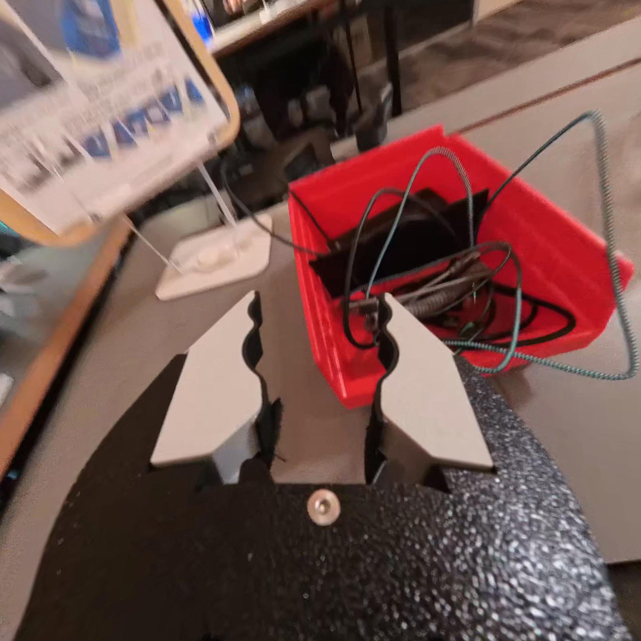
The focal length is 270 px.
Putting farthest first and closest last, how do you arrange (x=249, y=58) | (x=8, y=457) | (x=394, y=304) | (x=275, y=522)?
(x=249, y=58)
(x=8, y=457)
(x=394, y=304)
(x=275, y=522)

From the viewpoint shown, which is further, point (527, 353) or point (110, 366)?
point (110, 366)

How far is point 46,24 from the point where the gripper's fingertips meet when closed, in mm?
448

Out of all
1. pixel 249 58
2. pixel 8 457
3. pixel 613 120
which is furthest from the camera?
pixel 249 58

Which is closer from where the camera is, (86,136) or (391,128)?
(86,136)

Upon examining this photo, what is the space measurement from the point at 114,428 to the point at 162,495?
24mm

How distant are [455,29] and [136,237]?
13.932 feet

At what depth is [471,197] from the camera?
26.4 centimetres

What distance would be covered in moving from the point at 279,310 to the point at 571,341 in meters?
0.307

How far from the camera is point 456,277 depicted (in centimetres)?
27.6

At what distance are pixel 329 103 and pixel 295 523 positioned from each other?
2600mm

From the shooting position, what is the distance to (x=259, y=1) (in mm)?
1373

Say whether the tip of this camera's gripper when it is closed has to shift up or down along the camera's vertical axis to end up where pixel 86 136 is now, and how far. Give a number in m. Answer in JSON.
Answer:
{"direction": "up", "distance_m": 0.211}

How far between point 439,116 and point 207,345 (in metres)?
0.701

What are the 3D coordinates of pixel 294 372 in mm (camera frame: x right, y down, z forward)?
(-31, 61, 319)

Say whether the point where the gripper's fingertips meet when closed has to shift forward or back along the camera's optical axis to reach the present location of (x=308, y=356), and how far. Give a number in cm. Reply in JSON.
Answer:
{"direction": "forward", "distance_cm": 17.4}

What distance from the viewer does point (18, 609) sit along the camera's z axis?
0.853ft

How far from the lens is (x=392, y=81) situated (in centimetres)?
169.2

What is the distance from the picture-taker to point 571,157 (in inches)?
14.93

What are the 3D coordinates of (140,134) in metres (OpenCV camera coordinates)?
(-0.238, -0.246, 0.356)

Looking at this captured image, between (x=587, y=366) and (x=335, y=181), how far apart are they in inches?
13.37

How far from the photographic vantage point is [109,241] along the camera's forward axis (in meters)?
0.602

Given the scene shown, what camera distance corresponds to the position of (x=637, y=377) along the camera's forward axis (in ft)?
0.718

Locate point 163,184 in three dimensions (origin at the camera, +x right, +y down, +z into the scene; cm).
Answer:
(-22.3, -19.4, 38.2)

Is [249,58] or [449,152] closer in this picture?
[449,152]

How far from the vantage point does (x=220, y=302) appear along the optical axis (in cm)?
43.4

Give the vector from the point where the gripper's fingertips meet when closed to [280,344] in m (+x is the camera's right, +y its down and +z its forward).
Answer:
(-0.052, 0.046, 0.198)
